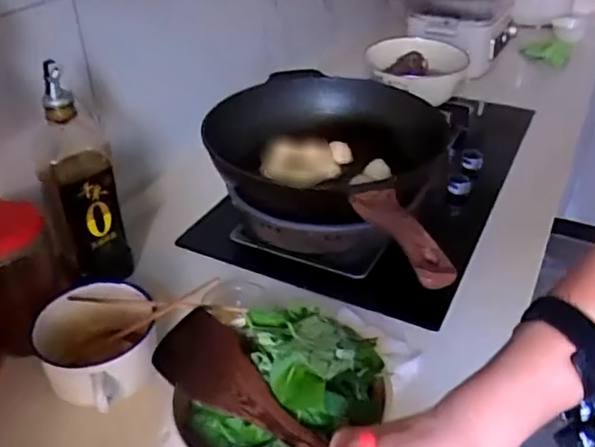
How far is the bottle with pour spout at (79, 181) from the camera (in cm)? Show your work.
Opposite edges: (50, 58), (95, 276)
Real span ≈ 28.6 cm
Apparent span = sqrt((95 - 50)^2 + (276 - 58)^2) = 223 px
Focal length ≈ 590 px
Depth = focal length * real span / apparent span = 590 * 28.6 / 223 = 75.7 cm
